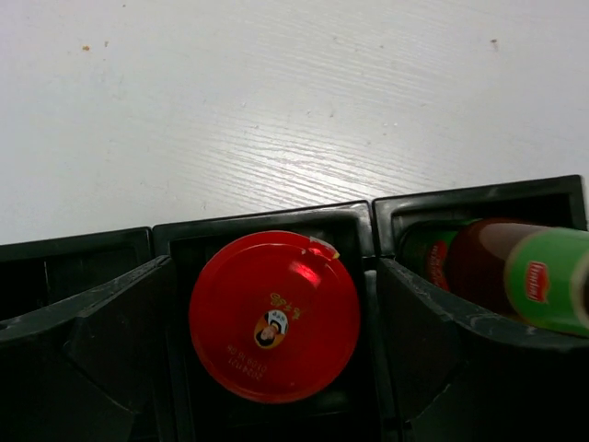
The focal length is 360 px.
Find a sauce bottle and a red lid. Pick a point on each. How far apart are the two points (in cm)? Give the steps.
Sauce bottle: pixel (522, 269), depth ≈ 13.8 cm
Red lid: pixel (274, 312), depth ≈ 13.5 cm
Gap across the image ≈ 9.7 cm
Depth gap = 13.8 − 13.5 = 0.3 cm
Total distance = √(gap across the image² + depth gap²) = √(9.7² + 0.3²) = 9.7 cm
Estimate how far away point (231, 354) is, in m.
0.135
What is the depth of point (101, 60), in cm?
27.4
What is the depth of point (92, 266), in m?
0.269
